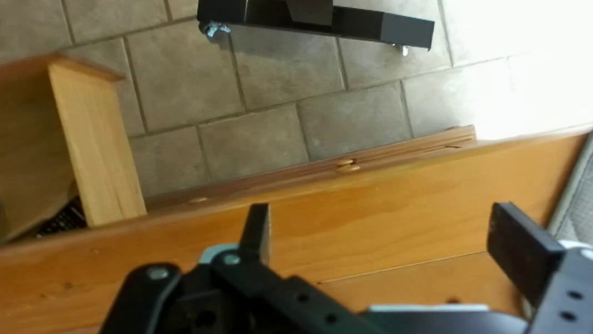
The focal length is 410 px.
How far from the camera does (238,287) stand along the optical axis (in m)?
0.104

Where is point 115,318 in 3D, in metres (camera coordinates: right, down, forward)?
(-0.041, 0.034, 0.093)

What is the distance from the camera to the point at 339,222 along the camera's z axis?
35.5 centimetres

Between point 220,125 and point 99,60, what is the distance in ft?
1.411

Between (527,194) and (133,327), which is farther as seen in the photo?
(527,194)

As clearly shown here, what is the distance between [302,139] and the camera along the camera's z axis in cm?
127.0

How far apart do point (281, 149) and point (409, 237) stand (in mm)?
942

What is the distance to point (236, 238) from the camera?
0.366 meters

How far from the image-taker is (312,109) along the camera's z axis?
126.6 centimetres

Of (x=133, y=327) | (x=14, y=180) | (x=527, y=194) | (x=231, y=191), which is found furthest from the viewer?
(x=231, y=191)

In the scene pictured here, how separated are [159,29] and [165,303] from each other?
1.319 m

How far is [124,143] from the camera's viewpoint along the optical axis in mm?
627

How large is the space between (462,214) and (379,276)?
0.088 m

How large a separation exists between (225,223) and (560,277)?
0.297m

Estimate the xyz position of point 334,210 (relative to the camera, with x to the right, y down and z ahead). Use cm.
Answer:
(3.3, 3.8, 35.5)

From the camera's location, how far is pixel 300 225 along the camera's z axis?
0.359 m

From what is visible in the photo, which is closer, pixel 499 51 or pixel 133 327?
pixel 133 327

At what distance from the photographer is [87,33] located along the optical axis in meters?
1.285

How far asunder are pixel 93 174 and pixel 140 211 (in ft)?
0.385

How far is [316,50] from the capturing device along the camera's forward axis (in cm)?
125.9

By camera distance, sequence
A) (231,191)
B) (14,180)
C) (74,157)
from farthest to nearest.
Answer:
(231,191)
(14,180)
(74,157)

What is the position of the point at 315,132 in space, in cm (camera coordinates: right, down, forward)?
(6.0, -10.7, 126.9)

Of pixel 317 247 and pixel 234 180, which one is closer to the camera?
pixel 317 247
